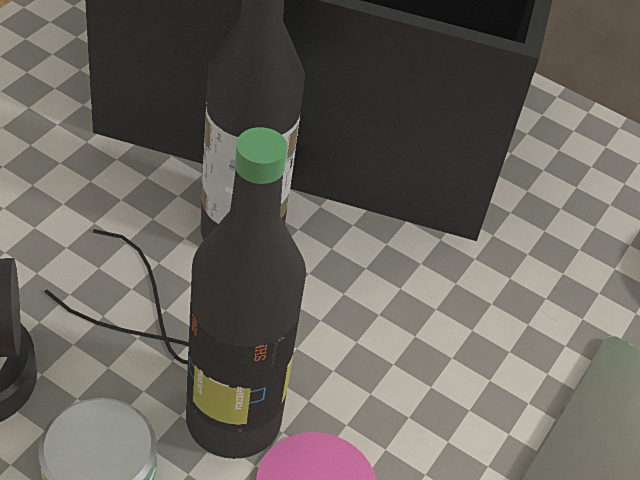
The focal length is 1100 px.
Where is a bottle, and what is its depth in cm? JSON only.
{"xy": [244, 309], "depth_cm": 70.5}
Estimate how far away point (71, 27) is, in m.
1.15
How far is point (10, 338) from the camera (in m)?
0.78
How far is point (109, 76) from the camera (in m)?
1.00
